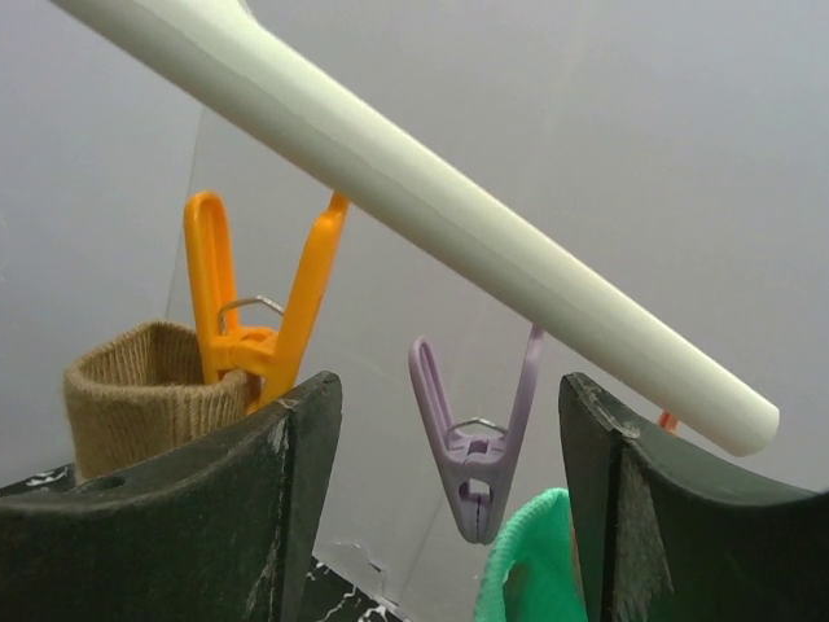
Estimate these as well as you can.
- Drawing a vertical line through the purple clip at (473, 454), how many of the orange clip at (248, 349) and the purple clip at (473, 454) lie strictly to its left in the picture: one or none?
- One.
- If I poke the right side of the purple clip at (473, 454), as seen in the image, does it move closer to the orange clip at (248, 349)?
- Yes.
